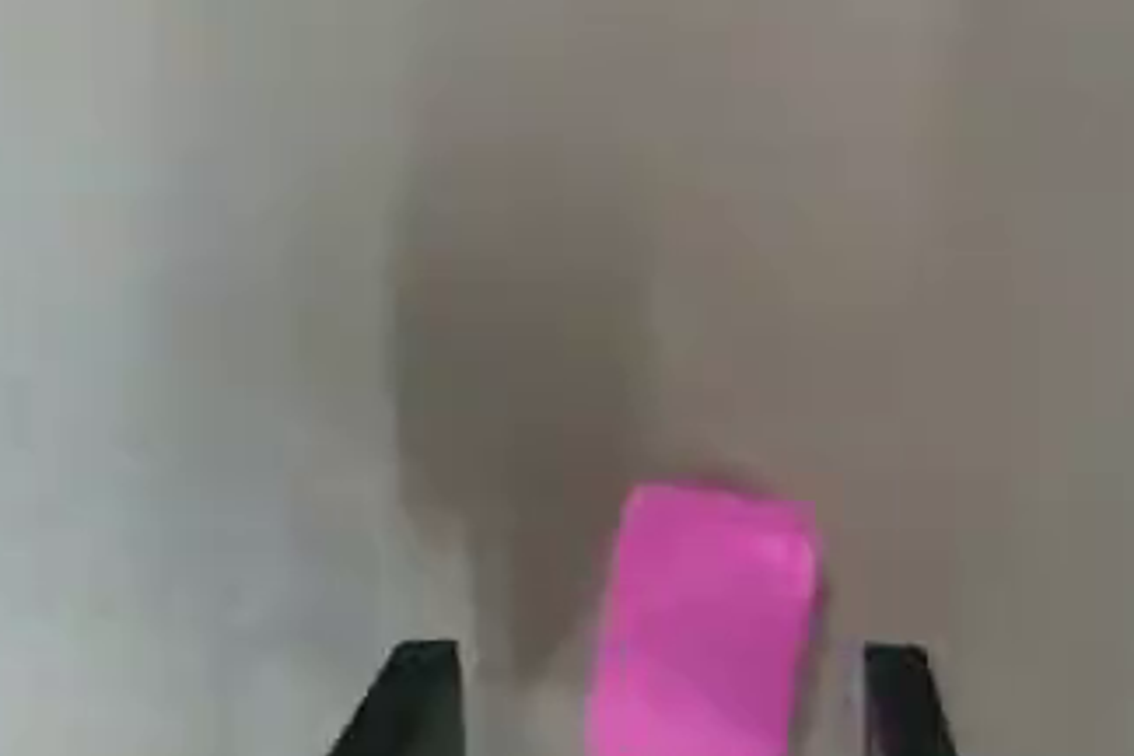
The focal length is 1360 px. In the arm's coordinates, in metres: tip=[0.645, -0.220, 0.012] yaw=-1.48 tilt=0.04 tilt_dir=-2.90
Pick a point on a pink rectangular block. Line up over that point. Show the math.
Pink rectangular block: at (712, 589)
Spot straight below the gripper: (667, 699)
Offset right in the image ≈ 0.006 m
Offset up in the image ≈ 0.012 m
Image right, in the arm's axes = (cos(yaw), sin(yaw)) = (cos(-1.48), sin(-1.48)) = (0.091, -0.996)
Image up, in the arm's axes = (-sin(yaw), cos(yaw)) = (0.996, 0.091)
Move = offset right · image right + offset up · image up = 0.006 · (0.091, -0.996) + 0.012 · (0.996, 0.091) = (0.012, -0.005) m
New position = tip + move = (0.645, -0.220) + (0.012, -0.005) = (0.657, -0.225) m
Distance to move = √(0.012² + (-0.005)²) = 0.013 m
Already lined up (within 0.02 m)? 0.013 < 0.02, so yes
